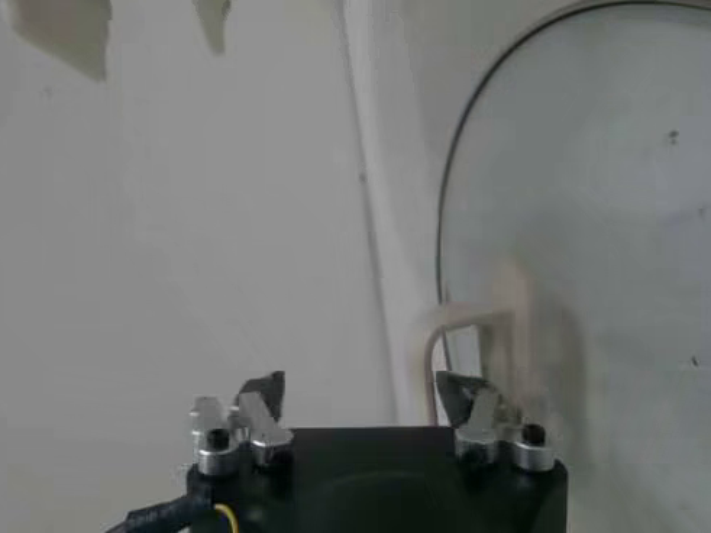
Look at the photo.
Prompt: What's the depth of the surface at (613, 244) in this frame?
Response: 173 millimeters.

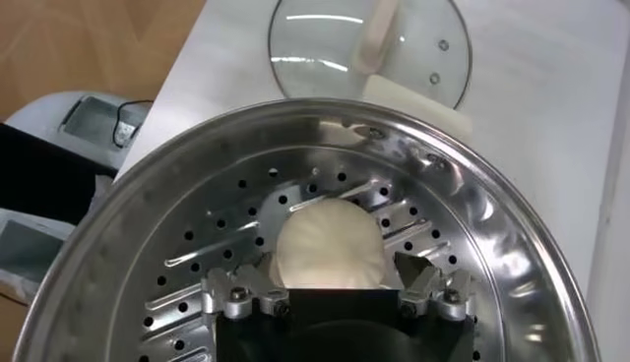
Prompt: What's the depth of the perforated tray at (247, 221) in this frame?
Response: 246 millimeters.

